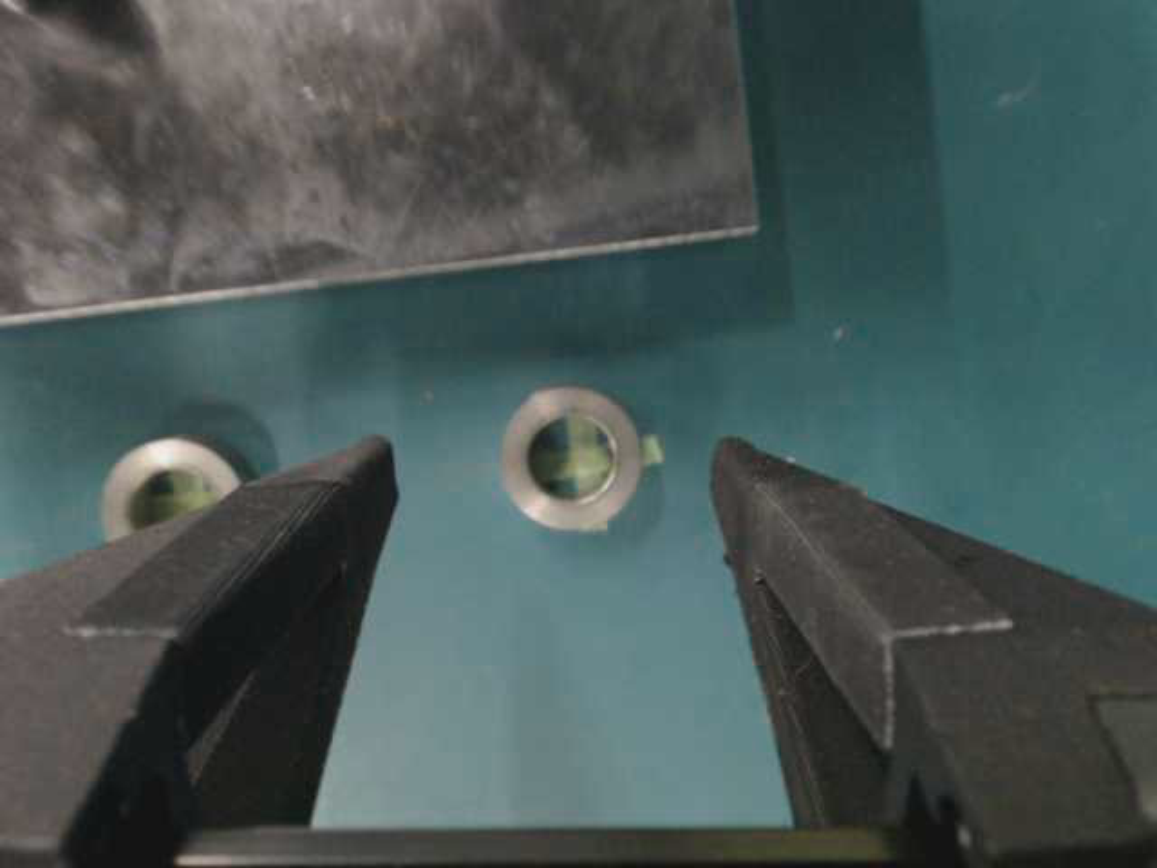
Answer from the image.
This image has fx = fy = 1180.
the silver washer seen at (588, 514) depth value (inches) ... 8
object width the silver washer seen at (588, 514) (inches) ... 1
